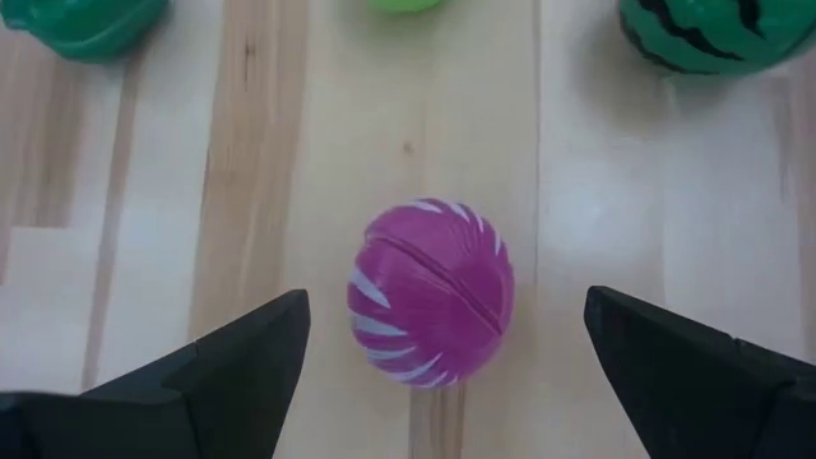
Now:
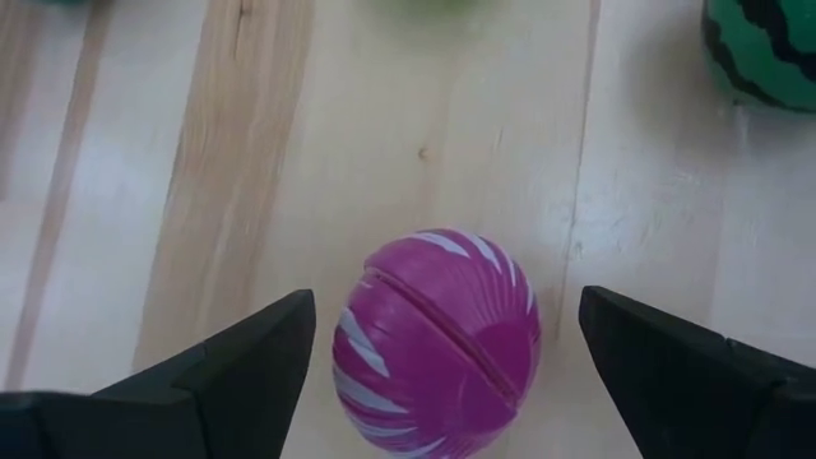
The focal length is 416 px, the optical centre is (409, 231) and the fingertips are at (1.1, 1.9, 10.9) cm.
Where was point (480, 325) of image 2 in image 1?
[457, 263]
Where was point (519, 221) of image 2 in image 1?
[493, 196]
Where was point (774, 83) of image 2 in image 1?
[673, 54]
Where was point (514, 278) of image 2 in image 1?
[481, 226]
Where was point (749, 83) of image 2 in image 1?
[655, 56]
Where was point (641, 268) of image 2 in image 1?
[600, 226]
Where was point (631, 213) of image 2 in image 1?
[586, 180]
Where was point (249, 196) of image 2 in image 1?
[268, 202]
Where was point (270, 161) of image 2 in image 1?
[283, 169]
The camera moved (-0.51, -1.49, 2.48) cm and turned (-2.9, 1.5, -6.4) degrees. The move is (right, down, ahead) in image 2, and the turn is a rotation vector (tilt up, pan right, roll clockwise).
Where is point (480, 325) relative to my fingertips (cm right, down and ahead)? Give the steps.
In image 1: (457, 263)
Lens distortion: small
With the camera's turn undone = (457, 263) rotated by (2.9, -1.5, 6.4) degrees = (443, 246)
Disparity in y = 246 - 325 = -79 px
Pixels from centre = 246 - 231 = 15 px
Depth = (focal length * move down - pixels from centre * move ahead) / disparity = (416 * (-1.49) - 15 * 2.48) / (-79) = (-619.84 - 37.2) / (-79) = -657.04 / (-79) = 8.3 cm
Right of the camera = (x - centre x) * depth / focal length = (480 - 409) * 8.3 / 416 = 1.4 cm
Down from the camera = (y - centre y) * depth / focal length = (325 - 231) * 8.3 / 416 = 1.9 cm
Offset = (right, down, depth) - fingertips = (1.4, 1.9, 8.3) - (1.1, 1.9, 10.9) = (0.3, 0.0, -2.6) cm
Would the fingertips close on that exact spot? yes
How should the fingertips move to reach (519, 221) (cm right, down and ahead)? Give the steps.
In image 1: (493, 196)
Lens distortion: small
With the camera's turn undone = (493, 196) rotated by (2.9, -1.5, 6.4) degrees = (487, 184)
Disparity in y = 184 - 221 = -37 px
Pixels from centre = 184 - 231 = -47 px
Depth = (focal length * move down - pixels from centre * move ahead) / disparity = (416 * (-1.49) - (-47) * 2.48) / (-37) = (-619.84 - (-116.56)) / (-37) = -503.28 / (-37) = 13.6 cm
Right of the camera = (x - centre x) * depth / focal length = (519 - 409) * 13.6 / 416 = 3.6 cm
Down from the camera = (y - centre y) * depth / focal length = (221 - 231) * 13.6 / 416 = -0.3 cm
Offset = (right, down, depth) - fingertips = (3.6, -0.3, 13.6) - (1.1, 1.9, 10.9) = (2.5, -2.2, 2.7) cm
Would the fingertips close on that exact spot? no
